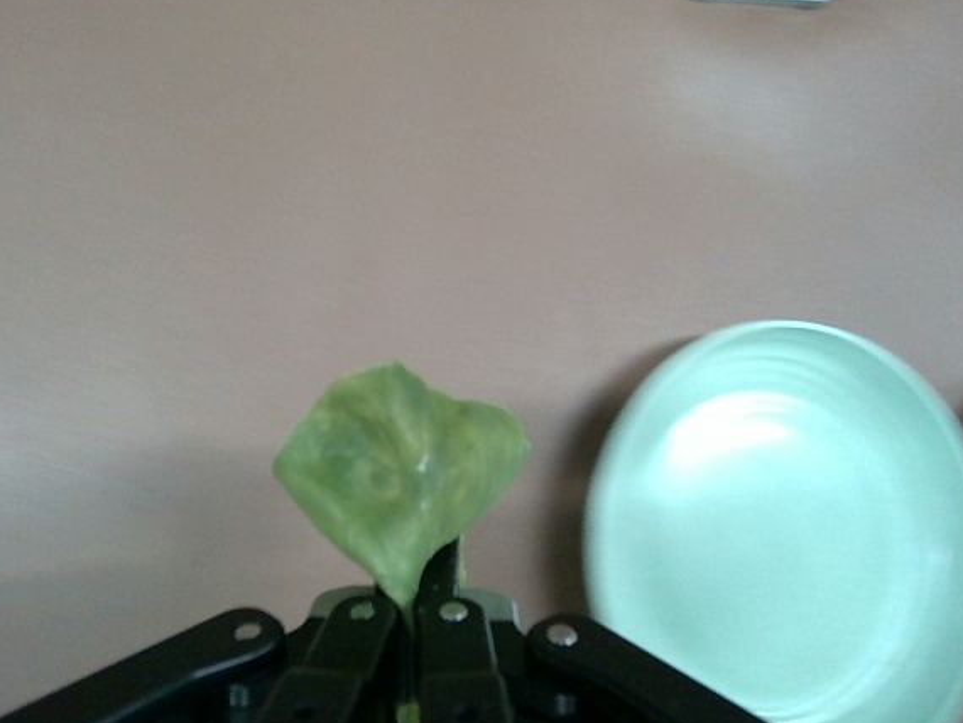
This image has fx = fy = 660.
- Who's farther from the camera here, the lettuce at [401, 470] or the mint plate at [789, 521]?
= mint plate
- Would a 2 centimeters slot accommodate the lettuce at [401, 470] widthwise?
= no
